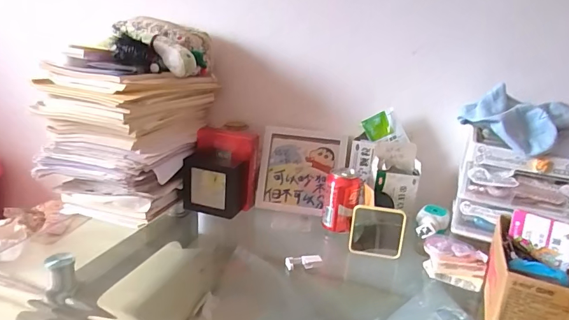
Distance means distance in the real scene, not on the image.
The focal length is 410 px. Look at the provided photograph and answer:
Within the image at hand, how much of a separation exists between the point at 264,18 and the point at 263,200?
361 millimetres

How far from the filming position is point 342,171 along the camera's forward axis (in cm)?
78.4

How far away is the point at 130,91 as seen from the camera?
0.69 metres

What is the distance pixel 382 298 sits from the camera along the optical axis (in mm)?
875

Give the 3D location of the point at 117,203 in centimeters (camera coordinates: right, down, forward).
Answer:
(-29.8, 7.7, 74.0)

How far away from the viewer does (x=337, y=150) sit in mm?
847

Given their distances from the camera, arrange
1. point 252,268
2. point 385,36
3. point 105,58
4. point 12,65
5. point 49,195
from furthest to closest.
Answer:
point 12,65
point 49,195
point 252,268
point 385,36
point 105,58

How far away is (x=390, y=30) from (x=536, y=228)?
18.15 inches

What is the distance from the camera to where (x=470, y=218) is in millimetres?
679

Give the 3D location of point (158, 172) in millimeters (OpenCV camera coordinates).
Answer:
(-219, 22, 722)

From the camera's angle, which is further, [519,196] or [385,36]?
[385,36]

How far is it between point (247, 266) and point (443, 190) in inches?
18.32

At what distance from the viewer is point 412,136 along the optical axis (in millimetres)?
776

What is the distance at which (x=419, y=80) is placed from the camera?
0.91m

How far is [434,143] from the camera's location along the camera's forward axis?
2.517 feet

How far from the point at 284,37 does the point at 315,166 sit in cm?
26.9

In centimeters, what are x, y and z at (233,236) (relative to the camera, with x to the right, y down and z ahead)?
(-11.6, 17.5, 94.8)

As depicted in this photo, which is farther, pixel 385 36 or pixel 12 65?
pixel 12 65

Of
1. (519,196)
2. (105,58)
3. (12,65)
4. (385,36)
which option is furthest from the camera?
(12,65)

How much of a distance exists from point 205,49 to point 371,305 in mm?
640

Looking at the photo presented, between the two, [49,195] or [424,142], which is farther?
[49,195]

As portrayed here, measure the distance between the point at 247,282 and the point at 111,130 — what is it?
1.550 feet

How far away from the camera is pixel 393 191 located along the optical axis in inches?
30.09
